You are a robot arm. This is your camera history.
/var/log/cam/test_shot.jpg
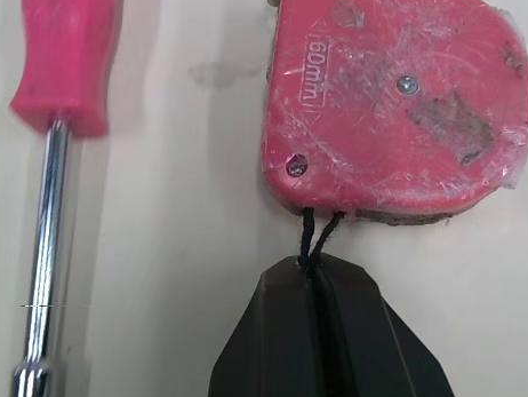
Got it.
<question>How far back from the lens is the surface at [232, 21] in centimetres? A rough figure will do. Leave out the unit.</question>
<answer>12</answer>
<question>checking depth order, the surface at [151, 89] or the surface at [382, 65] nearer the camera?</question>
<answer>surface at [382, 65]</answer>
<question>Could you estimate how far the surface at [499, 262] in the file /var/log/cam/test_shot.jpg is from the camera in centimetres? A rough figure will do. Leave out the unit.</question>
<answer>10</answer>
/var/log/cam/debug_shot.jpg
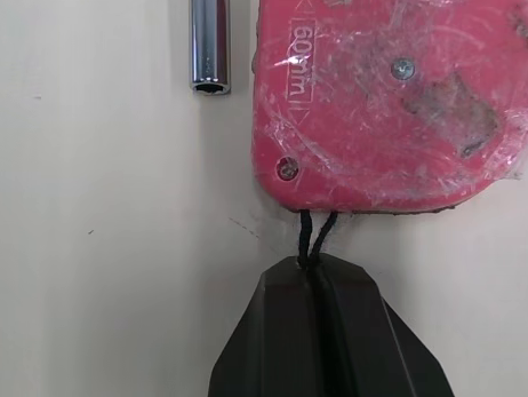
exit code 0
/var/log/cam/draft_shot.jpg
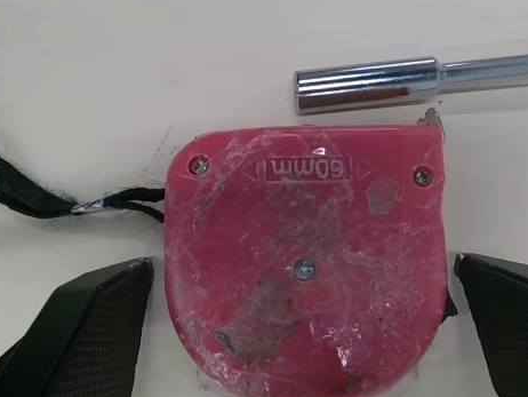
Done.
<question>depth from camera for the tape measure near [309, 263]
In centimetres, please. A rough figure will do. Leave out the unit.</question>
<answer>8</answer>
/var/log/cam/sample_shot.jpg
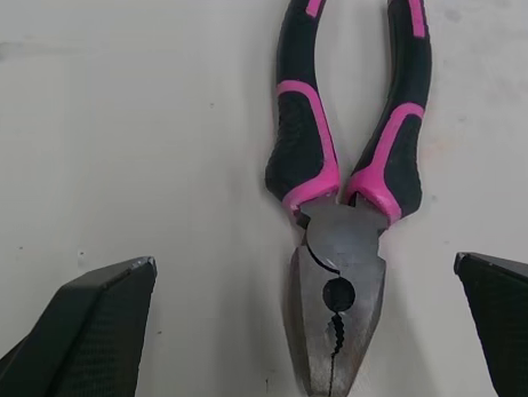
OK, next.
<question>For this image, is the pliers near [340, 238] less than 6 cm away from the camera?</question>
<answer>no</answer>
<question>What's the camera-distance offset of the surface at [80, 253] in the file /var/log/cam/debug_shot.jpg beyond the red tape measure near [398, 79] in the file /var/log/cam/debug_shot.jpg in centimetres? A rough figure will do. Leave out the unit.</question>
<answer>2</answer>
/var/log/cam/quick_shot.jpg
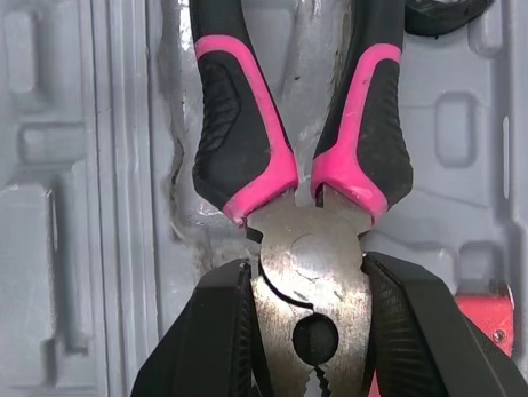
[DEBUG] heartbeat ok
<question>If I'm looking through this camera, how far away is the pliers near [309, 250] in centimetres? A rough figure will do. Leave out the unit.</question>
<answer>9</answer>
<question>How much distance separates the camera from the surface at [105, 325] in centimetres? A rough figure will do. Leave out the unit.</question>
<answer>14</answer>
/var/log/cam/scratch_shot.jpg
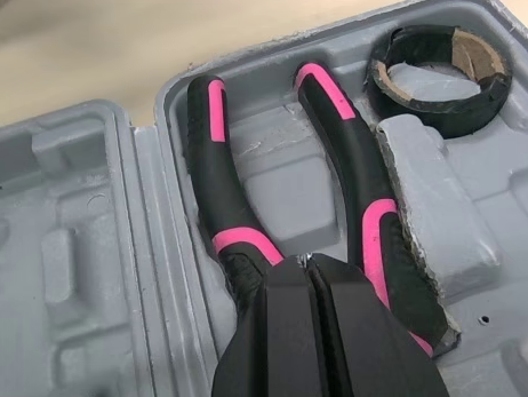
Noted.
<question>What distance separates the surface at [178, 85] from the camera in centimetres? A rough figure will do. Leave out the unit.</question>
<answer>15</answer>
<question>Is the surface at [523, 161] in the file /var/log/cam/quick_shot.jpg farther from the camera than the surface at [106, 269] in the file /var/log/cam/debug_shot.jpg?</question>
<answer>yes</answer>
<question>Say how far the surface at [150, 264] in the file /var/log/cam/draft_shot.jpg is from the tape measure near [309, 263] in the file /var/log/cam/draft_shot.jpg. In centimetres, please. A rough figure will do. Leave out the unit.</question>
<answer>4</answer>
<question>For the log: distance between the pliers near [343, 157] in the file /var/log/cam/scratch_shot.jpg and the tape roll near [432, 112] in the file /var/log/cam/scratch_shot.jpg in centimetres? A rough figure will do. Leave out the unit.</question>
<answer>3</answer>
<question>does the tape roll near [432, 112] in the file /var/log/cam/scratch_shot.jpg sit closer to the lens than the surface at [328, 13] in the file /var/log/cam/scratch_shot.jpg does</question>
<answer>yes</answer>
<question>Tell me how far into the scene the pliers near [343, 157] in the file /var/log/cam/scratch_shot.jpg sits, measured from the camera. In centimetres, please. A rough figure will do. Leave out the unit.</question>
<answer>13</answer>
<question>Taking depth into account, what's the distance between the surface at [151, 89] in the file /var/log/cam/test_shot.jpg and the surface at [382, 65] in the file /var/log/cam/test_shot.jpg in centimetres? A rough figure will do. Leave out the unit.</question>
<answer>6</answer>
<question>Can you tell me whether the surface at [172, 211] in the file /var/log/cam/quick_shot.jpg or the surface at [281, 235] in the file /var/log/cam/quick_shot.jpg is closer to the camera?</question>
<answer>surface at [281, 235] in the file /var/log/cam/quick_shot.jpg</answer>
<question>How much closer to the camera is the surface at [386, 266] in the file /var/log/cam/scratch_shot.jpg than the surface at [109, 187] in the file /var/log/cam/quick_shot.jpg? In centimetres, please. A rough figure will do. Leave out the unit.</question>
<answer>3</answer>
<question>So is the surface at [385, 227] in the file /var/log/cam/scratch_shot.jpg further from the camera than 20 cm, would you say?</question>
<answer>no</answer>
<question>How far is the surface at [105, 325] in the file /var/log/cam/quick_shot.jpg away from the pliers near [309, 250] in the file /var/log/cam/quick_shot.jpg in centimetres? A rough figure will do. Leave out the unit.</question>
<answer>8</answer>
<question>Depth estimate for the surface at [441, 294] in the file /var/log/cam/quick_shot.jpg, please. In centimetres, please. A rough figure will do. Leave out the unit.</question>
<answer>7</answer>
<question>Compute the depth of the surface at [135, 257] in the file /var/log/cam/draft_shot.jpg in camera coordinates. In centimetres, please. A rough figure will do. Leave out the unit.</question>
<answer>11</answer>
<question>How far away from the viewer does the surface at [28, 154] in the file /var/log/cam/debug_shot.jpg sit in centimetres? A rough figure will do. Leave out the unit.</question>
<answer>12</answer>
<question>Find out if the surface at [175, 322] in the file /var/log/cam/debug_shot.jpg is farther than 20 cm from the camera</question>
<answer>no</answer>
